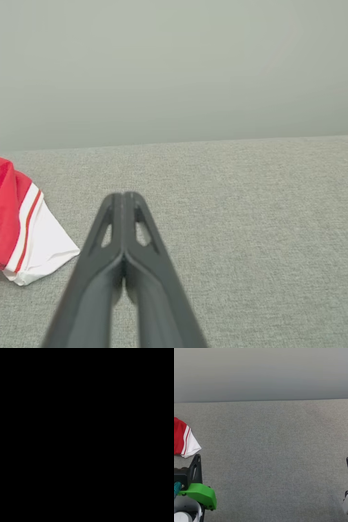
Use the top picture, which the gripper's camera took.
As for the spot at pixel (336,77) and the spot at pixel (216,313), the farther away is the spot at pixel (336,77).
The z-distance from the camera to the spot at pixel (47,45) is 58.6 cm.
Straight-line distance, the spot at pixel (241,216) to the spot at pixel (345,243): 8.6 cm.
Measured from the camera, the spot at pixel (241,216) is 33.6 cm away.
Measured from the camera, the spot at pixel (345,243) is 31.3 cm away.
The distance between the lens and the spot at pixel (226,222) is 32.7 cm.
